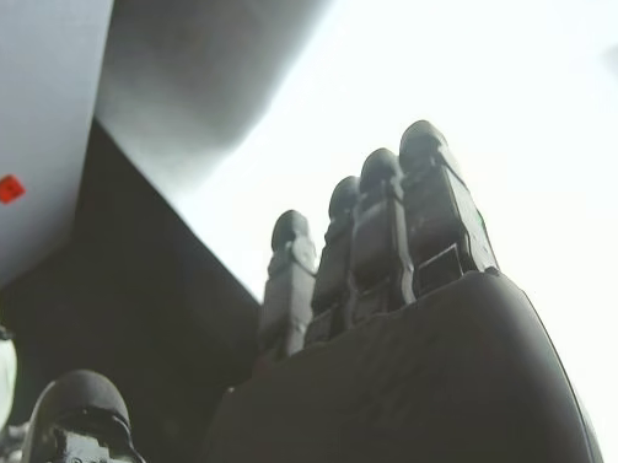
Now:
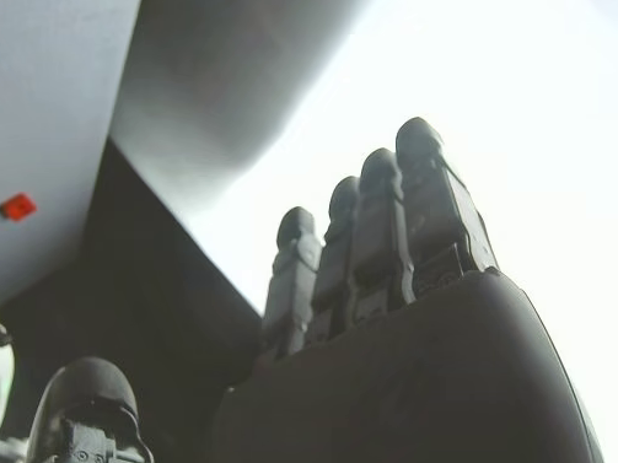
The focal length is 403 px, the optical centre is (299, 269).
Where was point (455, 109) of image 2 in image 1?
[436, 83]
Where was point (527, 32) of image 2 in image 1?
[504, 2]
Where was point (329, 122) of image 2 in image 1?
[314, 98]
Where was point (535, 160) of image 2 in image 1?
[515, 132]
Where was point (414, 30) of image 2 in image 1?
[394, 3]
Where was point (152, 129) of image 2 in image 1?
[139, 110]
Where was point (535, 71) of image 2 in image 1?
[512, 42]
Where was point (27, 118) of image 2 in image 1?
[11, 97]
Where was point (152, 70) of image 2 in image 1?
[137, 50]
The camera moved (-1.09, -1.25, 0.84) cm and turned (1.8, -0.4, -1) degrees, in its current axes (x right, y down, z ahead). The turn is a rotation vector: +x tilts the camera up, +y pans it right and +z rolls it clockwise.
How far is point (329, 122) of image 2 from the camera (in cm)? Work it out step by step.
Match in image 1: (314, 98)
Lens distortion: small
Corrected for the turn = (314, 98) rotated by (-1.8, 0.4, 1) degrees = (319, 113)
Shift in x = 319 - 329 = -10 px
Pixels from centre = 319 - 299 = 20 px
Depth = (focal length × move right - pixels from centre × move ahead) / shift = (403 × (-1.09) - 20 × 0.84) / (-10) = (-439.27 - 16.8) / (-10) = -456.07 / (-10) = 45.6 cm
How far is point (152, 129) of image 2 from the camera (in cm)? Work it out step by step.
Match in image 1: (139, 110)
Lens distortion: small
Corrected for the turn = (139, 110) rotated by (-1.8, 0.4, 1) degrees = (147, 122)
Shift in y = 122 - 129 = -7 px, too small to triangulate
Estimated depth ≈ 54.2 cm
